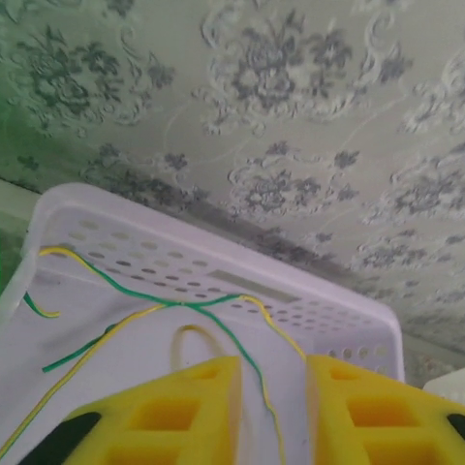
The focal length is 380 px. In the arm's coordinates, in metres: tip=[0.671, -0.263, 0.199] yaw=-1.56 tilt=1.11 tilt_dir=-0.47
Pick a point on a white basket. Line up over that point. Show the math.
White basket: pixel (160, 256)
Where the gripper would land: (68, 400)
Offset right in the picture ≈ 0.013 m
Offset up in the picture ≈ 0.068 m
Picture right, in the arm's axes = (cos(yaw), sin(yaw)) = (cos(-1.56), sin(-1.56)) = (0.011, -1.000)
Picture up, in the arm's axes = (-sin(yaw), cos(yaw)) = (1.000, 0.011)
Move = offset right * picture right + offset up * picture up = 0.013 * (0.011, -1.000) + 0.068 * (1.000, 0.011) = (0.068, -0.012) m
New position = tip + move = (0.671, -0.263) + (0.068, -0.012) = (0.739, -0.275) m
Length of the move = sqrt(0.068^2 + (-0.012)^2) = 0.069 m
Lined up before moving (within 0.02 m)? 0.069 >= 0.02, so no
